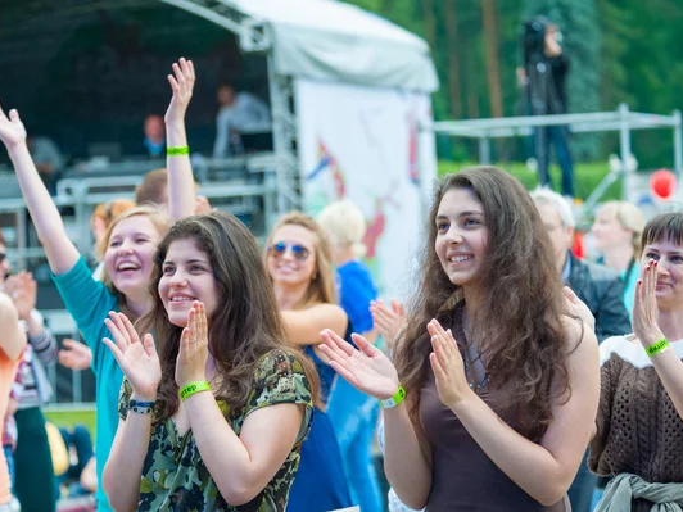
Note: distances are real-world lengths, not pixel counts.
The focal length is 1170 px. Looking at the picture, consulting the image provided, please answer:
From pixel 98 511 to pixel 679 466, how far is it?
1.87m

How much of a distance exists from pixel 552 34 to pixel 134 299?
7.82 meters

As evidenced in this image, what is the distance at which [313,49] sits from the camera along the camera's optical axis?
10766mm

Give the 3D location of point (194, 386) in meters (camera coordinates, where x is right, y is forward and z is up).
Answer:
(-0.38, 2.99, -0.33)

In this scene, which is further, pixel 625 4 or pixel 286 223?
pixel 625 4

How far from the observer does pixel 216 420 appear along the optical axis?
116 inches

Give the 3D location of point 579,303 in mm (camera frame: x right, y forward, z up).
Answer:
(697, 3426, -139)

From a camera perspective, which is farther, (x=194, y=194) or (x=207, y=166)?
(x=207, y=166)

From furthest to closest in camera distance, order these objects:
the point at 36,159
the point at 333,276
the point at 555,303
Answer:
the point at 36,159 > the point at 333,276 > the point at 555,303

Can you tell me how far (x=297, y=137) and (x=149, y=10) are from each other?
535 centimetres

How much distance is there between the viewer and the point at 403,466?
123 inches

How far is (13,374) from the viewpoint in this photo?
4.70m

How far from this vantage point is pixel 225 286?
3250mm

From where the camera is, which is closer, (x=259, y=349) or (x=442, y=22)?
(x=259, y=349)

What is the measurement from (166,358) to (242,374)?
1.11ft

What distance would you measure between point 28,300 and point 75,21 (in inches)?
397

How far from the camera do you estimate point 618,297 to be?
5.25m

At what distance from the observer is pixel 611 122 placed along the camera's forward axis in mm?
11531

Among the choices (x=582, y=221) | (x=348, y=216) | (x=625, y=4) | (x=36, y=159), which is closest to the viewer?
(x=348, y=216)

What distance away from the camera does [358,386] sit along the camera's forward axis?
2.95m

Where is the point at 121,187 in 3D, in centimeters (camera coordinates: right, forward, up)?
(-221, 1175, 68)

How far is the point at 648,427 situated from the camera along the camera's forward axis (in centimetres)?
368

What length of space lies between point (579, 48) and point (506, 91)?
16.3 ft
